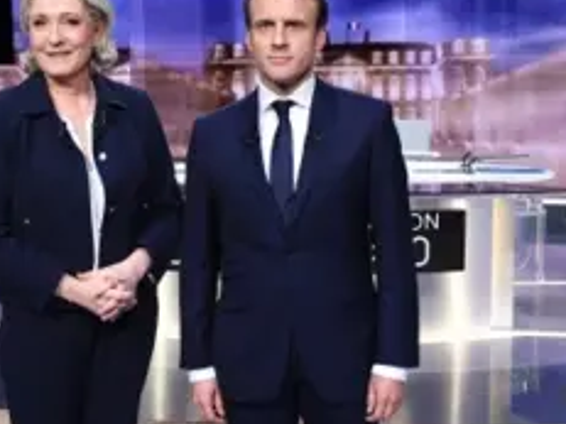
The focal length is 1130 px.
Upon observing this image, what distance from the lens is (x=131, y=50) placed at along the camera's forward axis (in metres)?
8.88

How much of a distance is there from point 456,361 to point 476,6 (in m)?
5.32

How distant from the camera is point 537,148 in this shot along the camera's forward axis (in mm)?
8898

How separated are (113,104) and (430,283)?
7.65 feet

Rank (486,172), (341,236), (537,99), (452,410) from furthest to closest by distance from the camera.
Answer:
(537,99) > (486,172) > (452,410) > (341,236)

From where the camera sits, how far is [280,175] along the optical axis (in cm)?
193

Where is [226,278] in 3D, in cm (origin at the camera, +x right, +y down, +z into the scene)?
(-10, 12, 197)

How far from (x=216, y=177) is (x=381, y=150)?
0.28 metres

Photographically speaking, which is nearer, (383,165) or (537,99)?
(383,165)

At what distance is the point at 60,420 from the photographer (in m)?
2.04

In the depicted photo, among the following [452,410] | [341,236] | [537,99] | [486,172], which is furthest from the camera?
[537,99]

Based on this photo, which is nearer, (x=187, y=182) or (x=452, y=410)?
(x=187, y=182)

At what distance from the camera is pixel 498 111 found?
29.1 ft

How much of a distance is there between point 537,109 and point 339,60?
1.57m

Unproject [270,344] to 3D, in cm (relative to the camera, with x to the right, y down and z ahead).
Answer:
(-2, 22, 192)

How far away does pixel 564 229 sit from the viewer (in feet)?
27.6

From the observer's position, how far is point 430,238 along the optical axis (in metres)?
4.19

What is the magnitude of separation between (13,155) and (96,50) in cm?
25

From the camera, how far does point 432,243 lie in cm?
419

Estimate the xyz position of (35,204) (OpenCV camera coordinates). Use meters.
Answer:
(-0.45, -0.01, 2.05)

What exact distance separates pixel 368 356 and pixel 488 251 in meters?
2.38

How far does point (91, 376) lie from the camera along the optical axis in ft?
6.81
